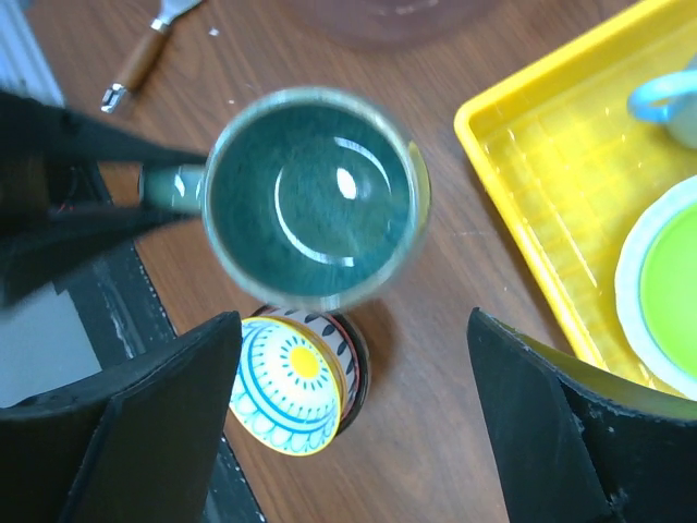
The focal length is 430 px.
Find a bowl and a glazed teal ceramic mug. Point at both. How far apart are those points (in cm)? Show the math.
Bowl: at (286, 397), depth: about 39.1 cm
Glazed teal ceramic mug: at (310, 191), depth: about 23.2 cm
Gap in the image plane: about 16.4 cm
Depth gap = 39.1 - 23.2 = 15.9 cm
Straight-line distance = sqrt(gap in the image plane^2 + depth gap^2) = sqrt(16.4^2 + 15.9^2) = 22.8 cm
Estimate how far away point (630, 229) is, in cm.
36.0
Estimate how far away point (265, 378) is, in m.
0.392
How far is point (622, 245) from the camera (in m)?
0.361
